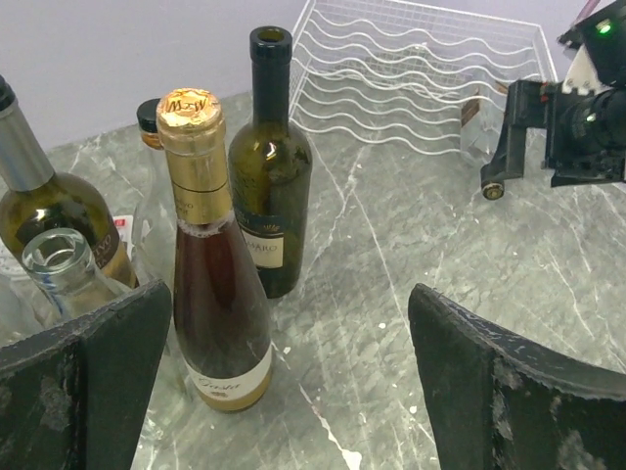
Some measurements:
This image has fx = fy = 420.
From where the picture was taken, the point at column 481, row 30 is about 27 inches away.
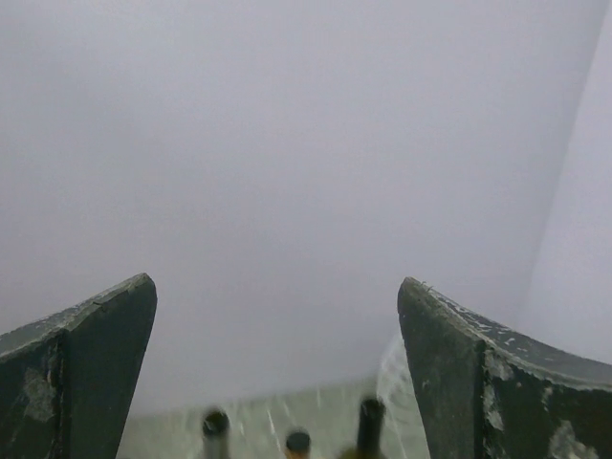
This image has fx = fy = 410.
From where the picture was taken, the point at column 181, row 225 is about 28 inches away.
